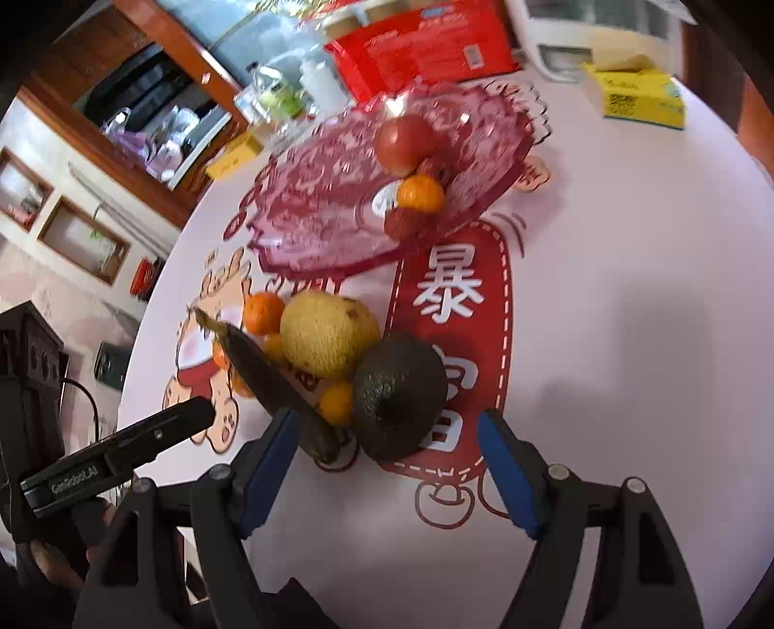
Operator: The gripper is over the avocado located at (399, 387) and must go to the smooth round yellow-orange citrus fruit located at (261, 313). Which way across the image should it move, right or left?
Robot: Left
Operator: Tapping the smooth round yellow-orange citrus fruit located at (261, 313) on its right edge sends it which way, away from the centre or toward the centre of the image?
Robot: Away from the centre
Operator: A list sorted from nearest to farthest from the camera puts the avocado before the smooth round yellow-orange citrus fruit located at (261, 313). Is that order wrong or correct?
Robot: Correct
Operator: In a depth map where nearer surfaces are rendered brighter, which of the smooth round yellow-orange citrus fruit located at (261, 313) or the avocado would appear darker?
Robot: The smooth round yellow-orange citrus fruit
